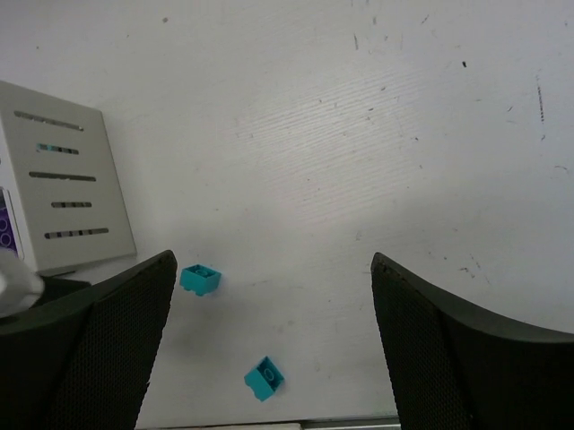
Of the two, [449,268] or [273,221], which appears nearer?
[449,268]

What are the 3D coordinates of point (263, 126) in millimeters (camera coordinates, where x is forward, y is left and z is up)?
(378, 26, 101)

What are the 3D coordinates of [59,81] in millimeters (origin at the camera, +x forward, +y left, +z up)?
(467, 307, 186)

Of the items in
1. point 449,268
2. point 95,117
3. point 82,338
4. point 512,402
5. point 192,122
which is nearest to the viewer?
point 512,402

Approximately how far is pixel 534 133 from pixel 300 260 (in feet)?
0.792

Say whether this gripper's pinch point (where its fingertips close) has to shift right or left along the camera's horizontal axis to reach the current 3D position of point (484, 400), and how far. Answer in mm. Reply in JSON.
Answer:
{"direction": "right", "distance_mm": 44}

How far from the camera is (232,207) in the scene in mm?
394

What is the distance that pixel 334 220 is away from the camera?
358 millimetres

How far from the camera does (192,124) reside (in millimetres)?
405

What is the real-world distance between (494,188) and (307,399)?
28.3 centimetres

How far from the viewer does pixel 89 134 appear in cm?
41.8

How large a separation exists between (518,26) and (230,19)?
0.282m

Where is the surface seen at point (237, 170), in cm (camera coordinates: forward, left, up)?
(39.0, 5.6, 5.5)

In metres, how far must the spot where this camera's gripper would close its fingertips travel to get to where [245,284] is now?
0.253

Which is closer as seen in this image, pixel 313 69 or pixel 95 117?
pixel 313 69

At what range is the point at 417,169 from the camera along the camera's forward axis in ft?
1.085

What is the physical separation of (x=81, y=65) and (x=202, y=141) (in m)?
0.212

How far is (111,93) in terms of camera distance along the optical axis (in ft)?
1.445

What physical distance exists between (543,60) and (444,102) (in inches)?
3.24

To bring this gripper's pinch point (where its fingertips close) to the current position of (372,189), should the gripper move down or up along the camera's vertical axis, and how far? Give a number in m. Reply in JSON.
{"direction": "up", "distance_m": 0.047}

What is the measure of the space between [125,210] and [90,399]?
15.37 inches

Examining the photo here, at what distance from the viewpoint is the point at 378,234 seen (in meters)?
0.345

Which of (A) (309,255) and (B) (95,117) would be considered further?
(B) (95,117)

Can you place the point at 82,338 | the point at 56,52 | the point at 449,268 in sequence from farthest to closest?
the point at 56,52
the point at 449,268
the point at 82,338

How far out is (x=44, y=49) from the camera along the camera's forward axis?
474mm

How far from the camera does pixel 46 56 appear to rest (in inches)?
18.63

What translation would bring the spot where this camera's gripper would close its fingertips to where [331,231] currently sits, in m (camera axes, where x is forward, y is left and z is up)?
(0.210, -0.051, 0.005)
